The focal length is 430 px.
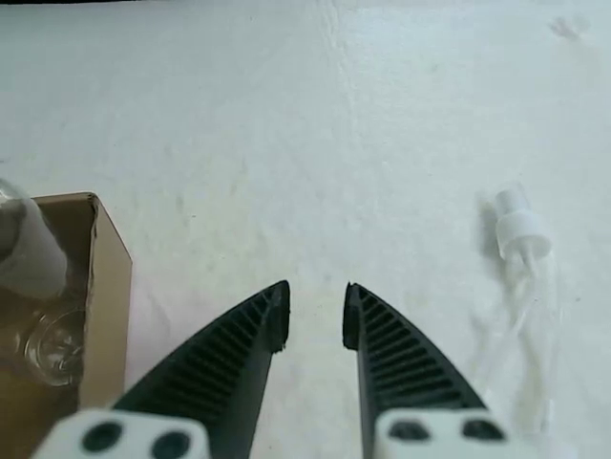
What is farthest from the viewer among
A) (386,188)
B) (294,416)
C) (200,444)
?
(386,188)

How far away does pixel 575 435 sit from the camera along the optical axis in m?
0.18

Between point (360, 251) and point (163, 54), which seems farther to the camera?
point (163, 54)

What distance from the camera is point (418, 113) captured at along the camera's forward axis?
0.29 metres

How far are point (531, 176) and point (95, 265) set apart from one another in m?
0.24

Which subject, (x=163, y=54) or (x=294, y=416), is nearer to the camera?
(x=294, y=416)

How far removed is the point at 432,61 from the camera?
0.33 meters

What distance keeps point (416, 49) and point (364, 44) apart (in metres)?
0.04

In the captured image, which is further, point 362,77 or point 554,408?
point 362,77

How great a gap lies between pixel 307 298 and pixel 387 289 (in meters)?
0.04

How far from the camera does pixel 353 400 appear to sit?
185mm

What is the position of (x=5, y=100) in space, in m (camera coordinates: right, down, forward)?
(-0.200, -0.083, 0.278)

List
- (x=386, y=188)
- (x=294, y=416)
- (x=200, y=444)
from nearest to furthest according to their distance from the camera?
(x=200, y=444) < (x=294, y=416) < (x=386, y=188)

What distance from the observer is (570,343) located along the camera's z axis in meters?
0.20

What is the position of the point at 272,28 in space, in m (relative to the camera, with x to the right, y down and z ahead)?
(-0.033, -0.158, 0.339)

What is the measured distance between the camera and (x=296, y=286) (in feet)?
0.70

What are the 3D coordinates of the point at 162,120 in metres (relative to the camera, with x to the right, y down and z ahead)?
(-0.097, -0.070, 0.275)

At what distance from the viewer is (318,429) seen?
0.18 metres

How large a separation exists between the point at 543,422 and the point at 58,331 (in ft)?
0.70

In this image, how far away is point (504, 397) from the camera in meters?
0.19

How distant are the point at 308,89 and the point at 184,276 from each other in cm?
16.0

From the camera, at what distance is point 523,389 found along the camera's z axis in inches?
7.52

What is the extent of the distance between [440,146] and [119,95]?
0.698 ft
